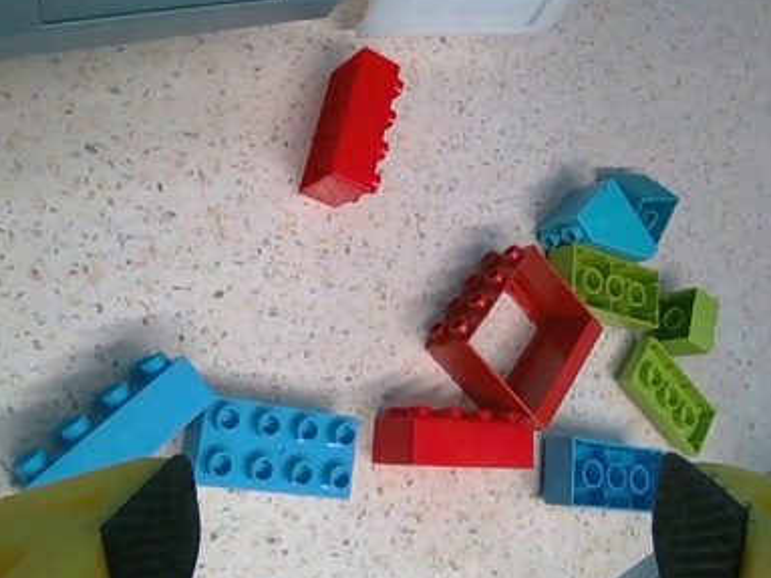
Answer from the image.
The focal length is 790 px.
- If you trim the photo inward from its right edge, which gets cut off first, the blue brick seen at (588,474) or the red lego seen at (357,117)?
- the blue brick
- Which is horizontally closer to the image's right edge, the blue brick seen at (588,474) or the red lego seen at (357,117)?
- the blue brick
- Does the left side of the frame lie nearer to the green brick seen at (655,383) than the right side does?
- no
